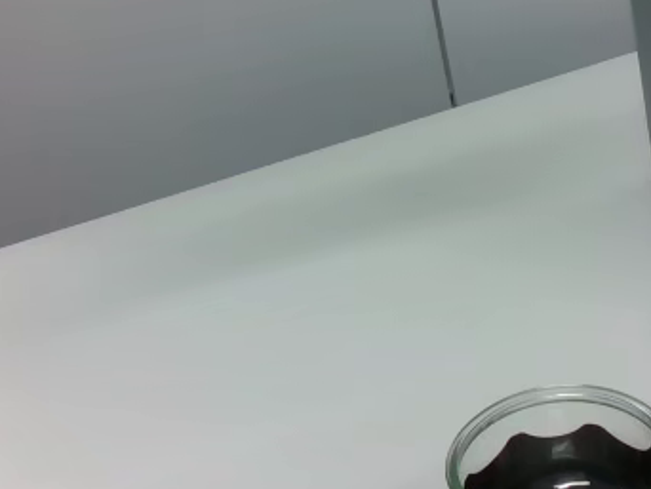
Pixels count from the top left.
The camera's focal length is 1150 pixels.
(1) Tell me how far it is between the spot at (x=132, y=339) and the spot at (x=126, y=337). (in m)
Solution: I get 0.004 m.
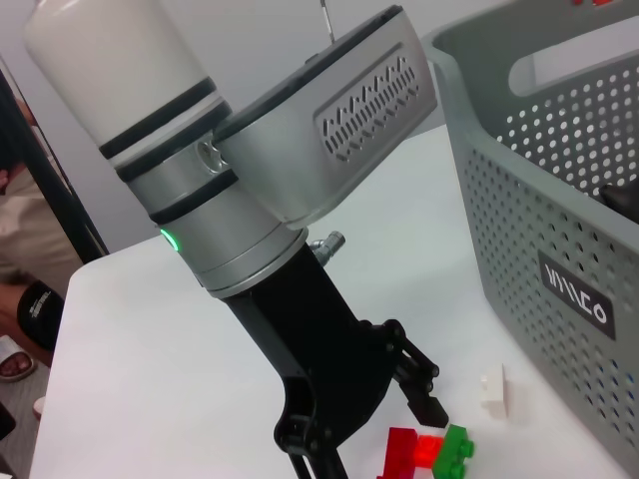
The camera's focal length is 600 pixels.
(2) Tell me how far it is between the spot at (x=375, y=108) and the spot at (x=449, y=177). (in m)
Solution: I get 0.401 m.
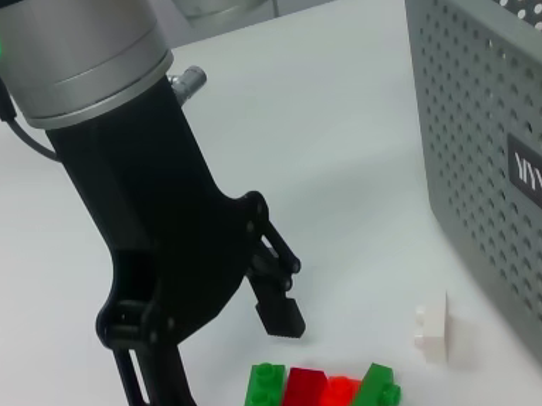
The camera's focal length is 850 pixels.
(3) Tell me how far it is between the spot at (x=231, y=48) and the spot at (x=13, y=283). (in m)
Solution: I get 0.298 m.
